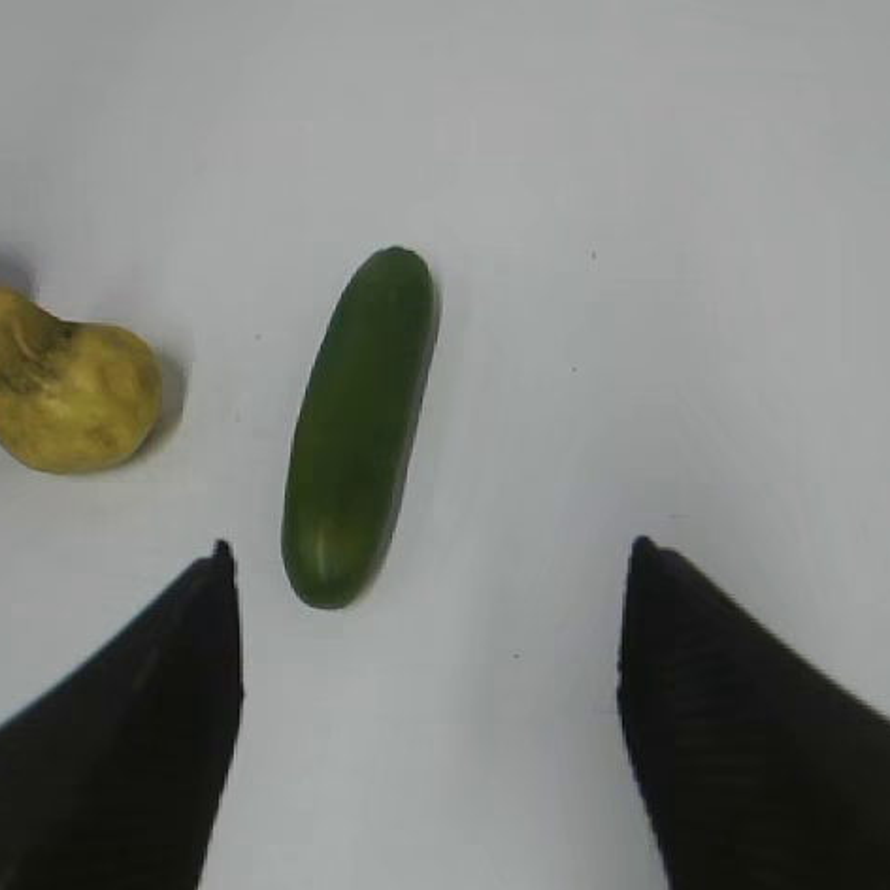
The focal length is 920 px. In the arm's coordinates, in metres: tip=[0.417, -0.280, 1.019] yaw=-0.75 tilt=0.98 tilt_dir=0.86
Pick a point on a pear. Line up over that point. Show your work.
Pear: at (70, 400)
Going straight down, the gripper lands at: (466, 855)
Error right in the picture ≈ -0.159 m
Error up in the picture ≈ 0.172 m
Picture right, in the arm's axes = (cos(yaw), sin(yaw)) = (cos(-0.75), sin(-0.75)) = (0.732, -0.682)
Picture up, in the arm's axes = (-sin(yaw), cos(yaw)) = (0.682, 0.732)
Move = error right · picture right + error up · picture up = -0.159 · (0.732, -0.682) + 0.172 · (0.682, 0.732) = (0.001, 0.234) m
Goal = tip + move = (0.417, -0.280) + (0.001, 0.234) = (0.418, -0.046) m
Distance to move = √(0.001² + 0.234²) = 0.234 m
Already lined up (within 0.02 m)? 0.234 ≥ 0.02, so no
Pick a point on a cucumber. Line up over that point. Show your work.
Cucumber: at (355, 425)
Going straight down, the gripper lands at: (466, 855)
Error right in the picture ≈ -0.039 m
Error up in the picture ≈ 0.159 m
Picture right, in the arm's axes = (cos(yaw), sin(yaw)) = (cos(-0.75), sin(-0.75)) = (0.732, -0.682)
Picture up, in the arm's axes = (-sin(yaw), cos(yaw)) = (0.682, 0.732)
Move = error right · picture right + error up · picture up = -0.039 · (0.732, -0.682) + 0.159 · (0.682, 0.732) = (0.080, 0.143) m
Goal = tip + move = (0.417, -0.280) + (0.080, 0.143) = (0.497, -0.137) m
Distance to move = √(0.080² + 0.143²) = 0.164 m
Already lined up (within 0.02 m)? 0.164 ≥ 0.02, so no
